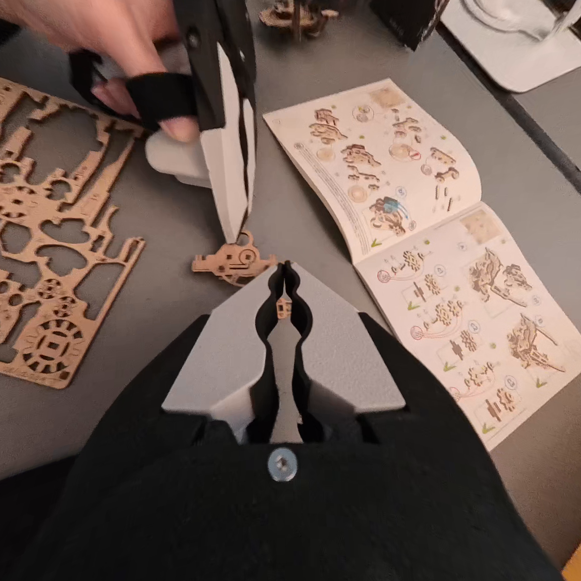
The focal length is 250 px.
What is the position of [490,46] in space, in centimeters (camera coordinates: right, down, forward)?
(22.2, -27.1, 28.3)

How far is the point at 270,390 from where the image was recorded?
7.8 cm

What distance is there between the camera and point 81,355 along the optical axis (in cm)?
14.7

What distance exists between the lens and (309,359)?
7.8cm

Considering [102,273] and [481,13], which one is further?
[481,13]

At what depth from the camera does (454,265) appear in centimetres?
20.5

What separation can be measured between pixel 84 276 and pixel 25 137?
0.112 metres

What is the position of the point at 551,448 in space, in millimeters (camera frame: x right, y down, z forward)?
(182, 110, 181)

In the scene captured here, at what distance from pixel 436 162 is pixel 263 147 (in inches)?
5.68

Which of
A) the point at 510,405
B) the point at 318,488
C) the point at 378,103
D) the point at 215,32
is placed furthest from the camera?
the point at 378,103

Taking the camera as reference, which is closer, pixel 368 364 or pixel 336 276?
pixel 368 364

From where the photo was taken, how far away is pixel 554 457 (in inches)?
7.05

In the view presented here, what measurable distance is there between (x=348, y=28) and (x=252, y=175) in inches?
8.66

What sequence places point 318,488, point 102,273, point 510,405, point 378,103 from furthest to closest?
1. point 378,103
2. point 510,405
3. point 102,273
4. point 318,488

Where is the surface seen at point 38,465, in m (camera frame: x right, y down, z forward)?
(-0.133, 0.093, 0.134)

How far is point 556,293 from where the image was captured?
0.215 metres

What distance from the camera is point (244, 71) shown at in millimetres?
160

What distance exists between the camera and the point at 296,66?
23.6 cm

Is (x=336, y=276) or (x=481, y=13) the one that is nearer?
(x=336, y=276)

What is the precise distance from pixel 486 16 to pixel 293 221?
0.353 meters

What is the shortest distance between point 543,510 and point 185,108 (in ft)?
1.084

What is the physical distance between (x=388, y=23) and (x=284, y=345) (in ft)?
1.145

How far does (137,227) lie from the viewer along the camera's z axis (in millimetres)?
174
